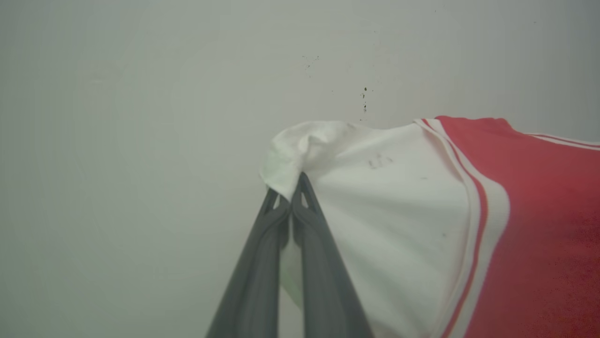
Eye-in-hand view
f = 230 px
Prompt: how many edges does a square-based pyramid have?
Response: A square-based pyramid has 8 edges.

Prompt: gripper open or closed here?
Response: closed, or nearly so

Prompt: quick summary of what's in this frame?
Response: A dark two-fingered gripper at the edge of some red and white cloth, against a plain pale surface with a few dark specks.

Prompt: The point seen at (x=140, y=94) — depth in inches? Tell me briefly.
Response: Looks like 12.7in.

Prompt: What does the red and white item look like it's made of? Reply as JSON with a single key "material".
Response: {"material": "fabric"}

